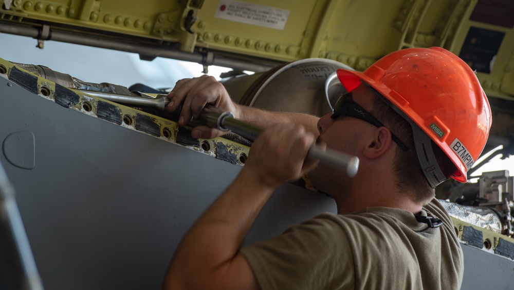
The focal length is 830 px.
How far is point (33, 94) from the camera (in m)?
1.24
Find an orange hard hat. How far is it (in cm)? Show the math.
Position in the image: (433, 98)
Edges: (379, 60), (487, 140)
Size in the image = sqrt((487 - 379)**2 + (140 - 60)**2) = 134 px
True size ~ 23.3 cm
Distance = focal length * true size / size in the image = 830 * 23.3 / 134 = 144.3 cm
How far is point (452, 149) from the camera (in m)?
1.42
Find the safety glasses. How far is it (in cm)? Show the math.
Position in the image: (359, 113)
Edges: (337, 101), (407, 149)
Size in the image = sqrt((407 - 337)**2 + (149 - 101)**2) = 85 px
True size ~ 14.9 cm
Distance = focal length * true size / size in the image = 830 * 14.9 / 85 = 145.5 cm
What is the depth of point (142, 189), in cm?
131.2
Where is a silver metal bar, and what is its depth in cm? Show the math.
Position in the image: (254, 132)
Edges: (202, 113), (358, 167)
Size in the image = sqrt((358 - 202)**2 + (167 - 113)**2) = 165 px
True size ~ 25.0 cm
Distance = focal length * true size / size in the image = 830 * 25.0 / 165 = 125.8 cm
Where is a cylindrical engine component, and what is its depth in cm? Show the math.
Position in the image: (288, 87)
Edges: (229, 92), (352, 69)
Size in the image = sqrt((352 - 229)**2 + (92 - 69)**2) = 125 px
True size ~ 29.0 cm
Distance = focal length * true size / size in the image = 830 * 29.0 / 125 = 192.6 cm
